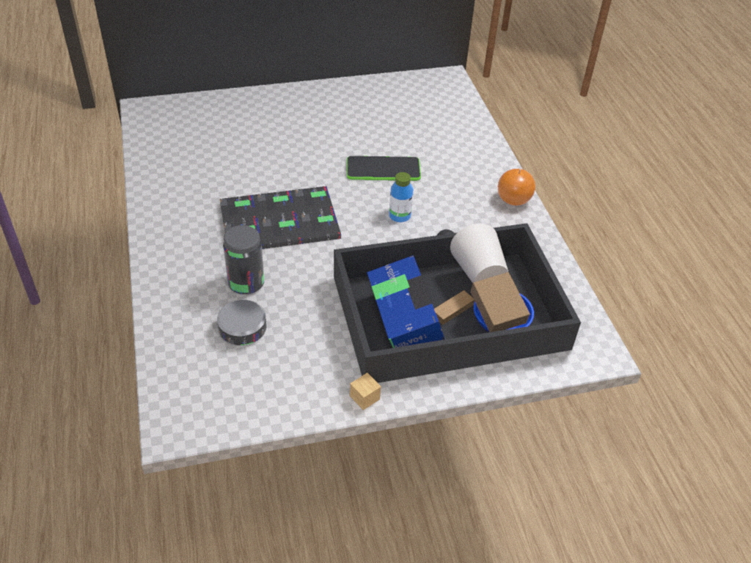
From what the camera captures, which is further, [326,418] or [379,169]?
[379,169]

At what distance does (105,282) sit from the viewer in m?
2.412

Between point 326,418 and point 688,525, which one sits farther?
point 688,525

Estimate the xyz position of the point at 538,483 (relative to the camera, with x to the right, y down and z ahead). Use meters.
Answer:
(0.393, 0.486, 2.007)

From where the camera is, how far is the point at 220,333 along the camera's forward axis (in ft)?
4.810

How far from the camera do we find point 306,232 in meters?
1.656

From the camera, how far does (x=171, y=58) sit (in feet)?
6.325

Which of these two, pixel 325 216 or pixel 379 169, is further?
pixel 379 169

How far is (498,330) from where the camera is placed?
1451 millimetres

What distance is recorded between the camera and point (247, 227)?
1500 mm

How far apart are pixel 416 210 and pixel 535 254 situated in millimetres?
288

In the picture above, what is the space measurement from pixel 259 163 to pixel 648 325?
48.57 inches

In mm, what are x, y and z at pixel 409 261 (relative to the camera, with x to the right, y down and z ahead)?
(61, -36, 1503)

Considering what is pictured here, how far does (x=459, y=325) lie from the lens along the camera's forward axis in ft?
4.966

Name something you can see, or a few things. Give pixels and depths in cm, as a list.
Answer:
- can [241,322]: 145.5 cm
- jar [243,259]: 147.8 cm

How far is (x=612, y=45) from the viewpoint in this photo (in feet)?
11.346

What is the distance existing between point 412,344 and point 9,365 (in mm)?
1281

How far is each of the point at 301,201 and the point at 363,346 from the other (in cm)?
45.7
